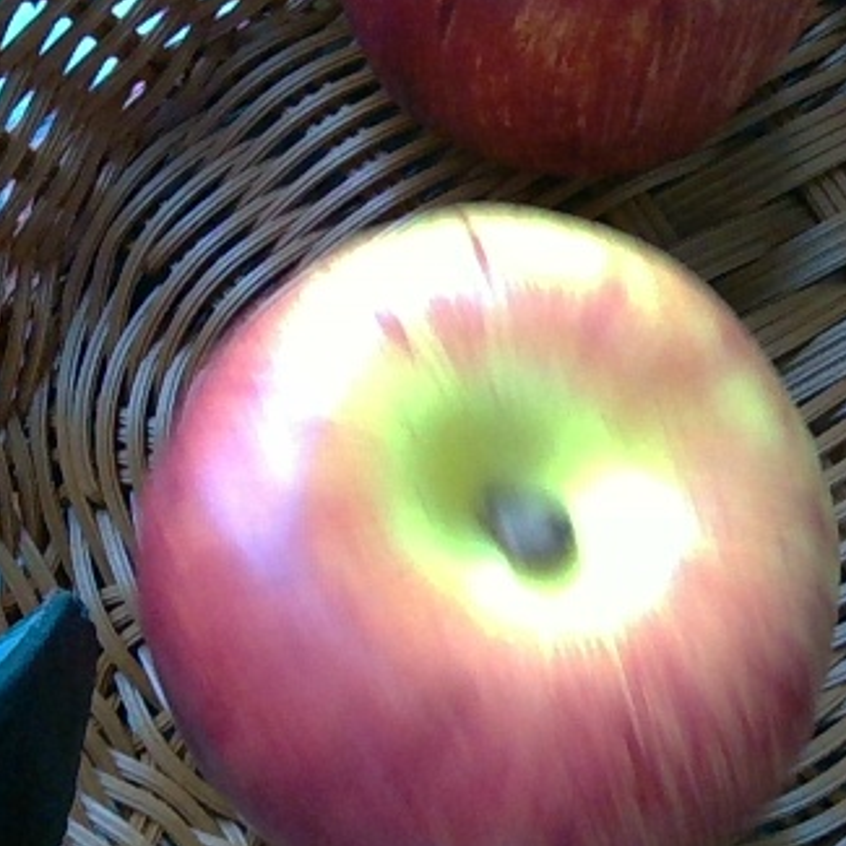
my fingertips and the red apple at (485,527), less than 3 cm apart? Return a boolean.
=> true
